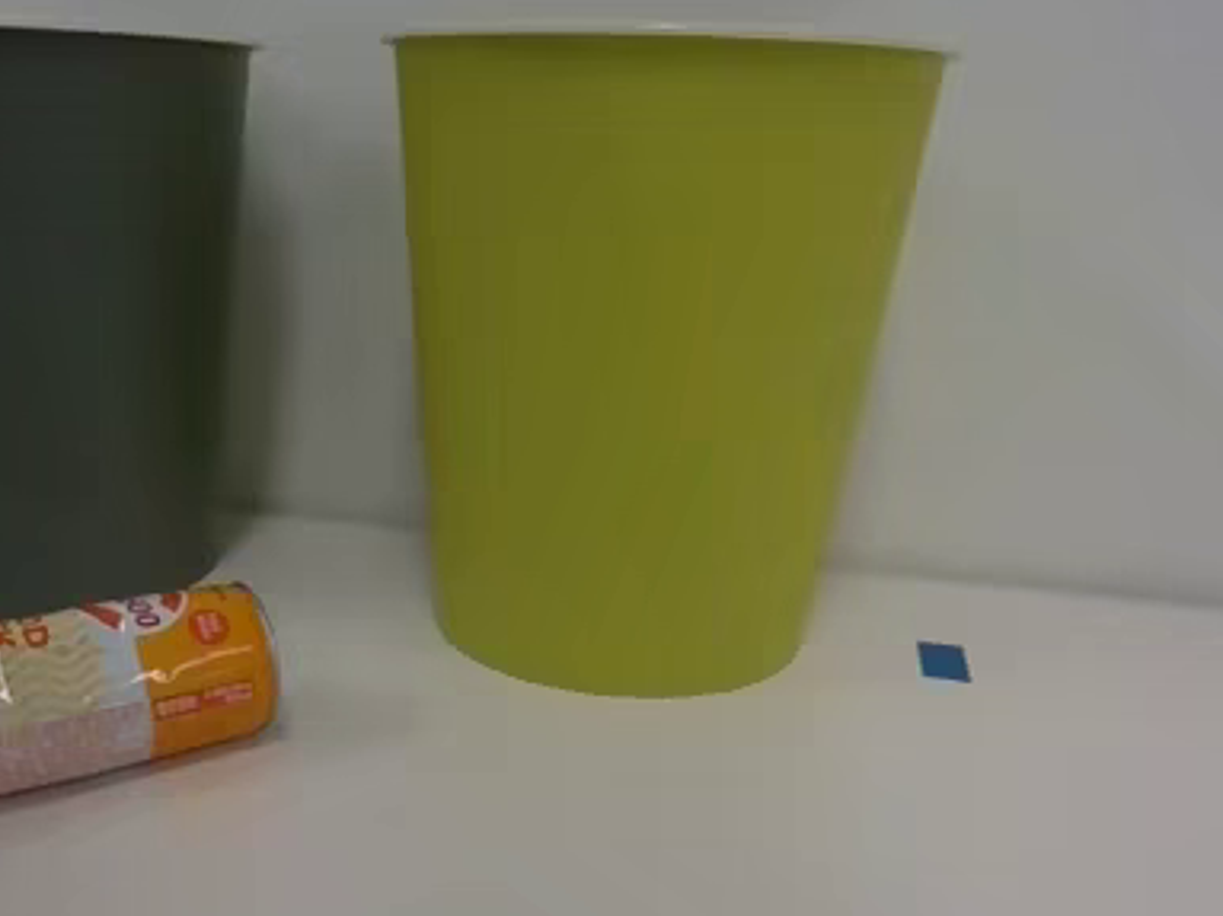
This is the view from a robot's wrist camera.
Could you tell me the width of the light green bin at (646, 336)?
About 164 millimetres across.

